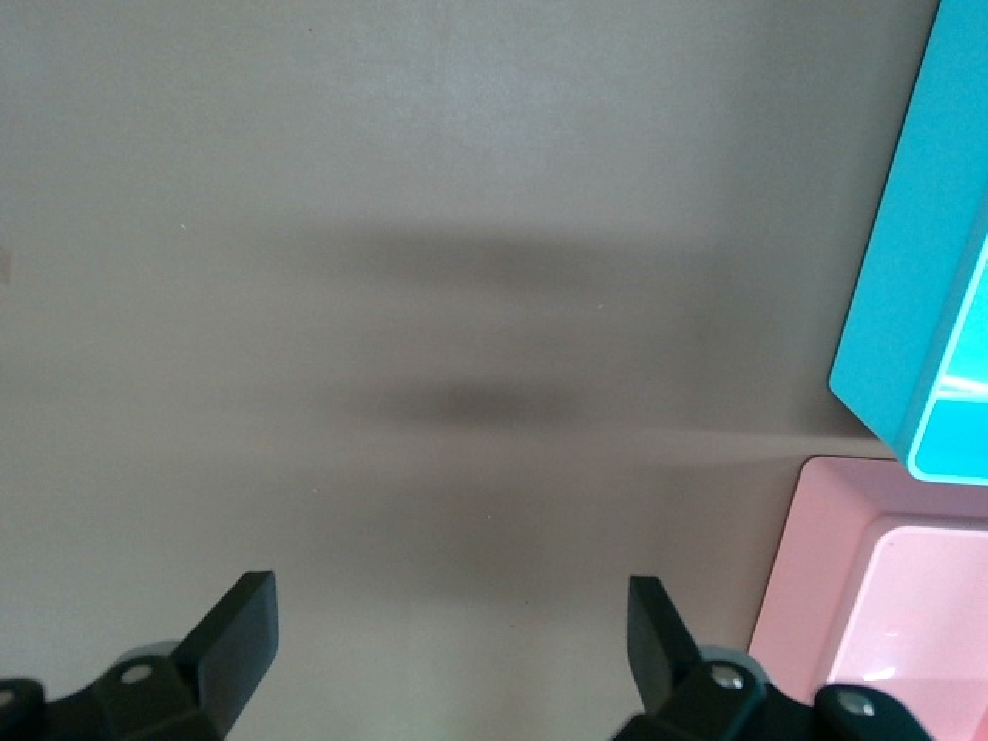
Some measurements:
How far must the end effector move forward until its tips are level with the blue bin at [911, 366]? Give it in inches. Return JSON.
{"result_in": 6.4}
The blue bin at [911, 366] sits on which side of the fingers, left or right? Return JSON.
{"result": "right"}
